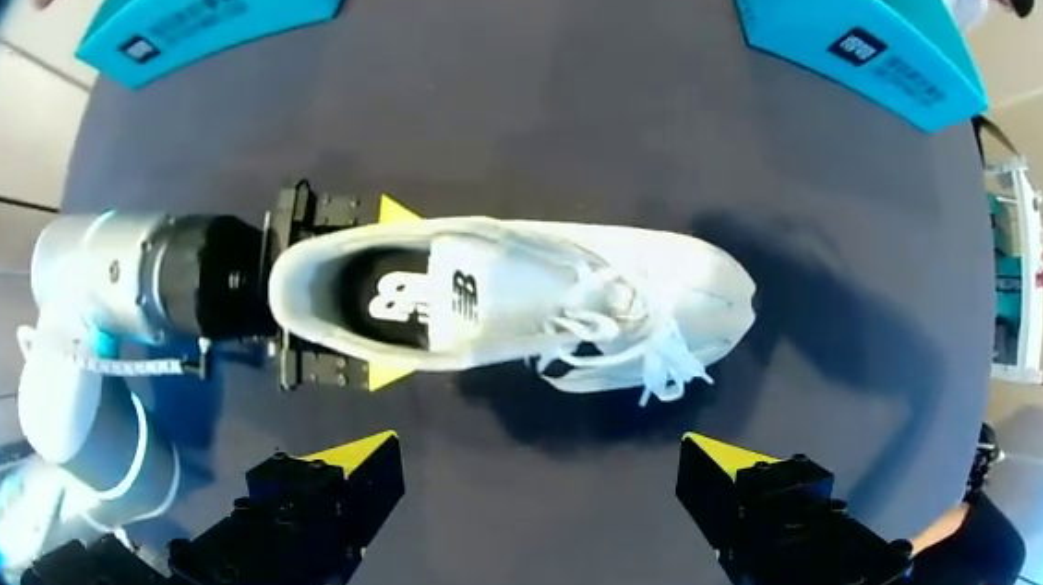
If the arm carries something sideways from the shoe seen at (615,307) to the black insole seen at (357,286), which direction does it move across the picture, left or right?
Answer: Left
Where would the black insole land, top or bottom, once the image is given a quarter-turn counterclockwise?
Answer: Bottom
